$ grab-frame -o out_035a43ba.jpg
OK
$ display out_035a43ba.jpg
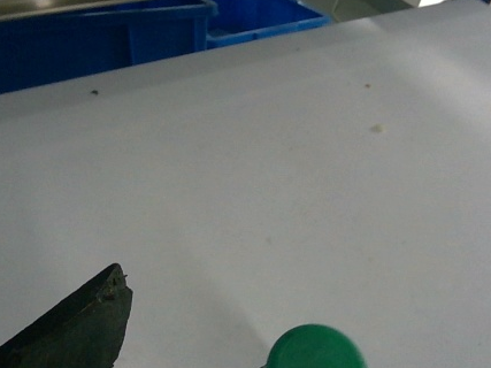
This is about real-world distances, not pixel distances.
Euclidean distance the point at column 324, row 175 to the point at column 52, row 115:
209 mm
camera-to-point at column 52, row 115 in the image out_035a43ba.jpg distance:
358 mm
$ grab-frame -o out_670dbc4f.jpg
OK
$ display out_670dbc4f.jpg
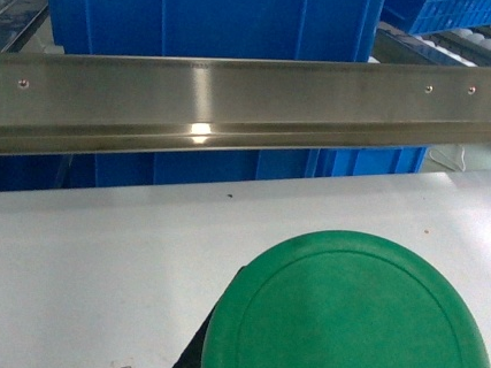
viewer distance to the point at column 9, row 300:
422 mm
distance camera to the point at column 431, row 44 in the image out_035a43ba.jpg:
486 mm
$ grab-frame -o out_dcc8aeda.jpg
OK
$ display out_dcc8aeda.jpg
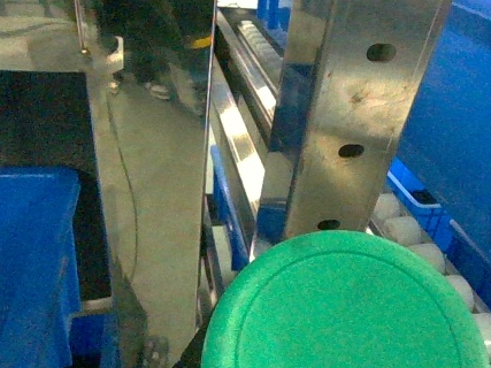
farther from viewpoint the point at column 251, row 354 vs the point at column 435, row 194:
The point at column 435, row 194
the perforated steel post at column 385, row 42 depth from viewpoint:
172 mm
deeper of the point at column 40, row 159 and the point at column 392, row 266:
The point at column 40, row 159
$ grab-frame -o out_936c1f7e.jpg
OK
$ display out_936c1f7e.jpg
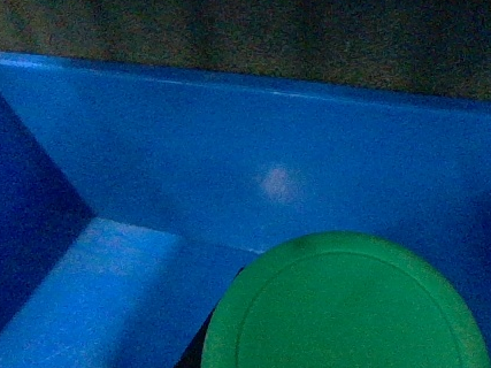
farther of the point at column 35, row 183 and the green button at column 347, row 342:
The point at column 35, row 183
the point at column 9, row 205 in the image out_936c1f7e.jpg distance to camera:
422 mm
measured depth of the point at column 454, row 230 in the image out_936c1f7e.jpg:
301 mm
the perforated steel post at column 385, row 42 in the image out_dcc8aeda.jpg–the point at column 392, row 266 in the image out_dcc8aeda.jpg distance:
126 mm
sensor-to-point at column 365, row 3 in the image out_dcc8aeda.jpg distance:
161 mm
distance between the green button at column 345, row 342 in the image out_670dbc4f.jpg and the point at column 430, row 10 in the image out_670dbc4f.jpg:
763 mm
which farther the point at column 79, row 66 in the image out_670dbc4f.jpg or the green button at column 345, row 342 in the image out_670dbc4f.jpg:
The point at column 79, row 66 in the image out_670dbc4f.jpg
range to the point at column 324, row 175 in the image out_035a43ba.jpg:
336 mm
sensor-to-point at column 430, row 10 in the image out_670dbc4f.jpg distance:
709 mm
